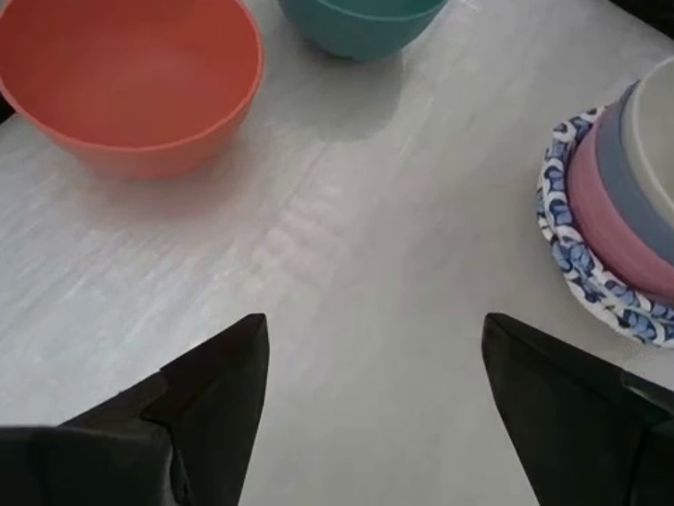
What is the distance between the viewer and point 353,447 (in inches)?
10.02

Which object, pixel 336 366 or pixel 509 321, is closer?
pixel 509 321

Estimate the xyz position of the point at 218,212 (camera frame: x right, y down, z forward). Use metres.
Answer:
(-0.078, -0.026, 0.299)

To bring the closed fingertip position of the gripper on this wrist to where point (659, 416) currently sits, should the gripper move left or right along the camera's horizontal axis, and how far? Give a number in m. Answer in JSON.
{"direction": "right", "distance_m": 0.033}

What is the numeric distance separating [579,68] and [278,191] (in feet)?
1.015

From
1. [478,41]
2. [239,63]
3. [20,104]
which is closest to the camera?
[20,104]

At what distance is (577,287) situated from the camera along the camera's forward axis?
24.9 cm

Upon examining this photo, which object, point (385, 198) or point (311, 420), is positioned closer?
point (311, 420)

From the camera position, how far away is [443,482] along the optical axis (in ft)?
0.837

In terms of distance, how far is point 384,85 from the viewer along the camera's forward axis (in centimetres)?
36.7

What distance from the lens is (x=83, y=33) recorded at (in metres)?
0.299

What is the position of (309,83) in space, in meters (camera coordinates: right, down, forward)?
(-0.021, -0.132, 0.355)

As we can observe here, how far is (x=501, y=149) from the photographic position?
0.362 metres

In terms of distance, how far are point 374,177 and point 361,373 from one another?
13.9 centimetres

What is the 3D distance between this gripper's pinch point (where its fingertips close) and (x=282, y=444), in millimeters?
169

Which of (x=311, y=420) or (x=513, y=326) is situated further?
(x=311, y=420)

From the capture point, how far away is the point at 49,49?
0.924ft

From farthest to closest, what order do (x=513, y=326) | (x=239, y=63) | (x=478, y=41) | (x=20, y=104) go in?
(x=478, y=41), (x=239, y=63), (x=20, y=104), (x=513, y=326)

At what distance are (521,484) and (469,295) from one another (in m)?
0.116

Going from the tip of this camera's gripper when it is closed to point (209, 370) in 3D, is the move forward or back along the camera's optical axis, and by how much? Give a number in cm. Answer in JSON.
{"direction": "back", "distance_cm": 3.4}

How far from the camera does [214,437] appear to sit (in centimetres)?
7.2

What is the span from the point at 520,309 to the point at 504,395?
0.230m

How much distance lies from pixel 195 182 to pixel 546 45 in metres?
0.343

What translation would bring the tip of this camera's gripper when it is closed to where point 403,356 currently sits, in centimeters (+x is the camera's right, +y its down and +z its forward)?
(3.2, 4.4, 17.2)

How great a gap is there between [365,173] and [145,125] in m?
0.155

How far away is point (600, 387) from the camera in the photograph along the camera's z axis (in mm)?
69

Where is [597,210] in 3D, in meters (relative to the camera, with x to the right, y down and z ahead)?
(0.141, -0.023, 0.246)
